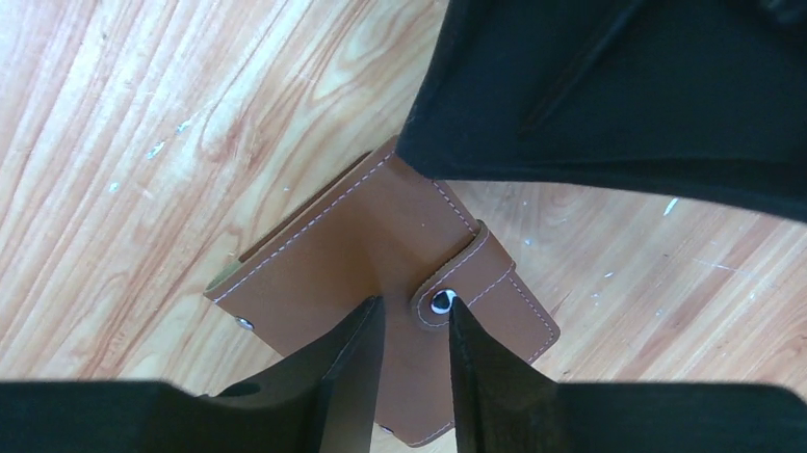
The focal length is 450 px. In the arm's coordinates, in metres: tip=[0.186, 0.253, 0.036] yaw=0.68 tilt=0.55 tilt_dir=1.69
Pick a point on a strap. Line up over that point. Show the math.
Strap: at (462, 272)
Going straight down, the gripper lands at: (411, 303)
Gap right in the picture ~ 0.018 m
Gap up in the picture ~ 0.009 m
Picture right, in the arm's axes = (cos(yaw), sin(yaw)) = (cos(0.68), sin(0.68)) = (0.778, 0.629)
Picture up, in the arm's axes = (-sin(yaw), cos(yaw)) = (-0.629, 0.778)
Move = gap right * picture right + gap up * picture up = 0.018 * (0.778, 0.629) + 0.009 * (-0.629, 0.778) = (0.008, 0.018) m
Goal = tip + move = (0.186, 0.253) + (0.008, 0.018) = (0.194, 0.271) m
Distance to move = sqrt(0.008**2 + 0.018**2) = 0.01970 m
Lined up already (within 0.02 m)? 0.01970 < 0.02, so yes
